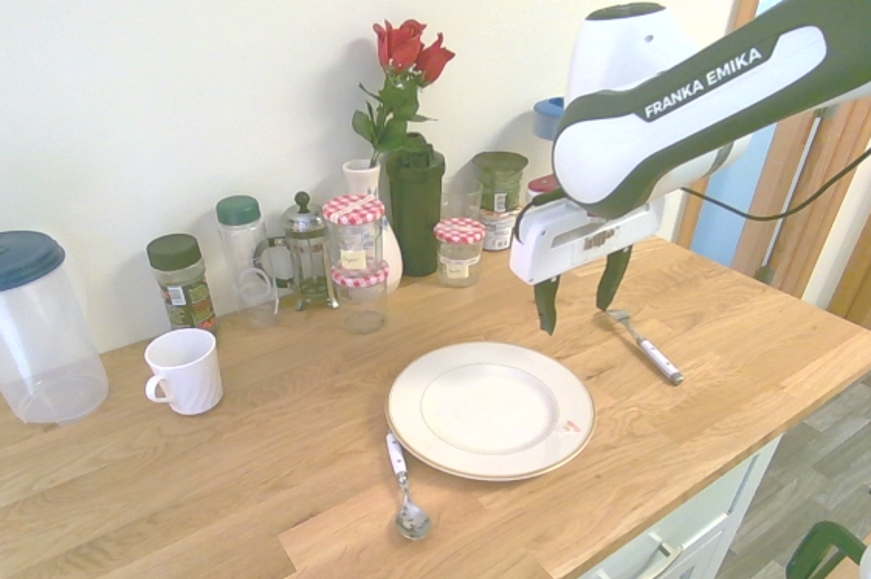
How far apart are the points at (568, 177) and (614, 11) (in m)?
0.160
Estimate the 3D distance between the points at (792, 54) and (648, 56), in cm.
18.5
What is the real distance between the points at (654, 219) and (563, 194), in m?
0.143
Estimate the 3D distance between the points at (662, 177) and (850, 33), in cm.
14.3
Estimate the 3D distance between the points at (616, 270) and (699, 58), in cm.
35.5
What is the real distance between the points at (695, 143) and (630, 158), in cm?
4.9
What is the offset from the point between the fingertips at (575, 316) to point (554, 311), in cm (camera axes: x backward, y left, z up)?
4.6, 3.7, 0.2
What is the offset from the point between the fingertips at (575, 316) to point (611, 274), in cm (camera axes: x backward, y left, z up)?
2.8, -3.6, 4.9
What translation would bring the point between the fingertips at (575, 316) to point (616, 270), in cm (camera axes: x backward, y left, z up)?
3.5, -3.9, 5.3
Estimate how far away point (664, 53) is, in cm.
50.5
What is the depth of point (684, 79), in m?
0.398
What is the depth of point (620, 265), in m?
0.728
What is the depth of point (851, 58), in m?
0.330
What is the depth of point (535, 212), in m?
0.620
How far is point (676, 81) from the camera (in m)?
0.403
